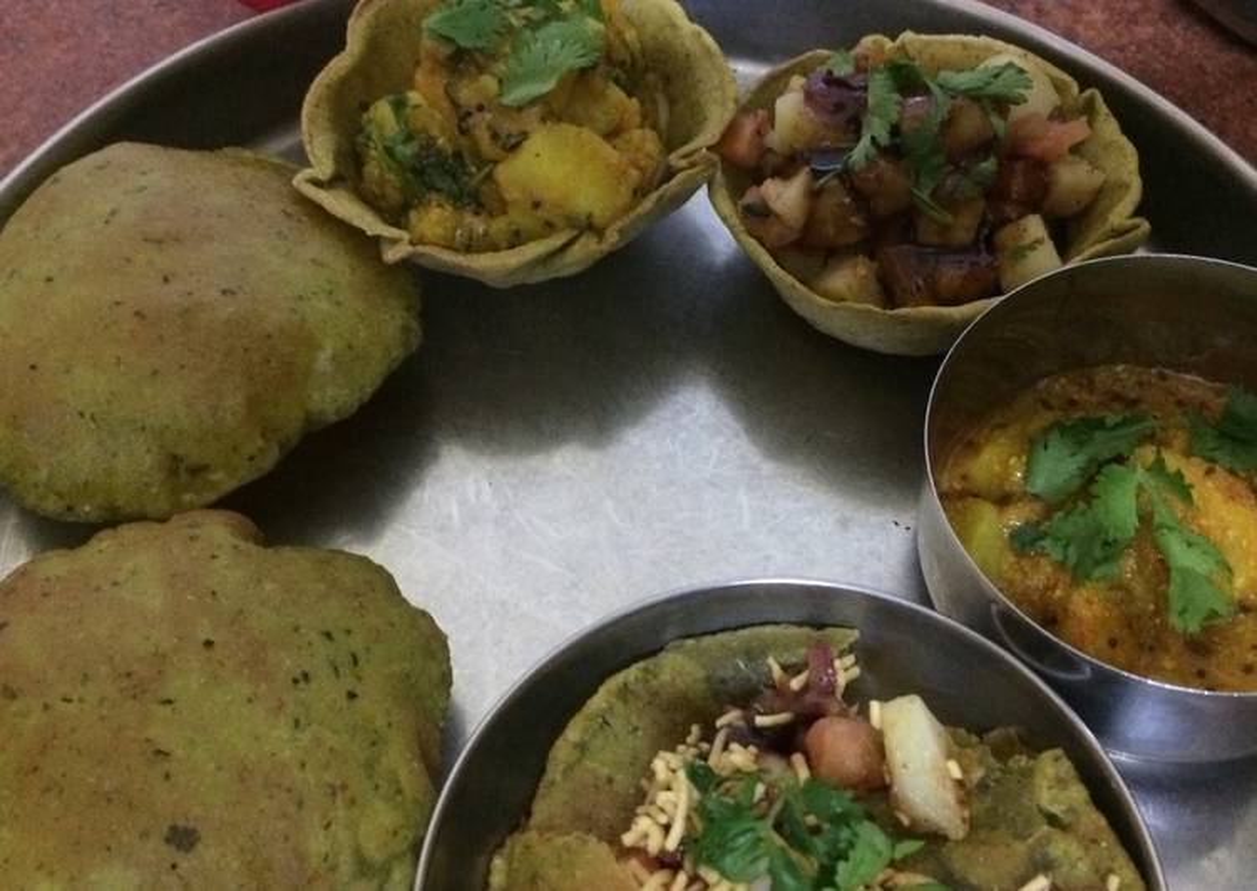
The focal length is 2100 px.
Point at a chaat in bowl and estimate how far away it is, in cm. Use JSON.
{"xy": [921, 183], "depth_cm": 44.2}
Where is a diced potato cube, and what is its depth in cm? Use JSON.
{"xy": [568, 176], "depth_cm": 44.3}
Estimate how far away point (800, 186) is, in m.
0.444
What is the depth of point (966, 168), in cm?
44.5
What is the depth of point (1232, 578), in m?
0.410
